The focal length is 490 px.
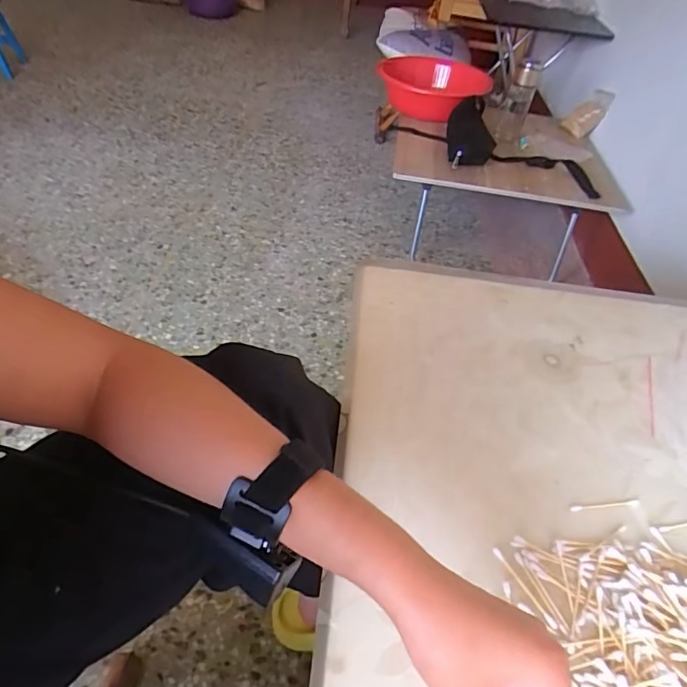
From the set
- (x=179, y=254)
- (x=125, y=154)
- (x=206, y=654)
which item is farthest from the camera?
(x=125, y=154)

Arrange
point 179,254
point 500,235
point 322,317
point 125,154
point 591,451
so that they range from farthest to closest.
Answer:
point 125,154 > point 500,235 > point 179,254 > point 322,317 > point 591,451

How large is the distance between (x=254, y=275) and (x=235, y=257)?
89mm

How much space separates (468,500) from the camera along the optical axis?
43.2cm

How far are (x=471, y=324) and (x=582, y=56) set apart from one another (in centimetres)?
172.0

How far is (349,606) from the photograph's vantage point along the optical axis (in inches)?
14.37

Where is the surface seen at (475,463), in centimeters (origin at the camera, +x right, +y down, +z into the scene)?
(12.5, 11.3, 46.0)

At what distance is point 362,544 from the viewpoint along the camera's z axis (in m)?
0.244

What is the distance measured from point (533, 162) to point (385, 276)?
2.950ft

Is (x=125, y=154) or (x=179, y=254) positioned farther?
(x=125, y=154)

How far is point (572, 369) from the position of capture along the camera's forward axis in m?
0.564

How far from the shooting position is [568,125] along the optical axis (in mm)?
1519

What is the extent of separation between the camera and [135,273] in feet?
4.142

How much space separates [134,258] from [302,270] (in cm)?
44.3

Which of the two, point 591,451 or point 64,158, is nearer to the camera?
point 591,451

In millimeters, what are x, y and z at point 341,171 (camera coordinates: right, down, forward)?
(-7, -645, 1827)

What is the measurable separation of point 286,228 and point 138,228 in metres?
0.417

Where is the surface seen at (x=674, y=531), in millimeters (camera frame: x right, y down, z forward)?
(294, 167, 433)

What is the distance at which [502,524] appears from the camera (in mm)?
420

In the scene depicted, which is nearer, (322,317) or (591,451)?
(591,451)

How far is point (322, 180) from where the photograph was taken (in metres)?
1.732

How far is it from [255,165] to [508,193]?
955 mm

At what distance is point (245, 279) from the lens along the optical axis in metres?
1.266
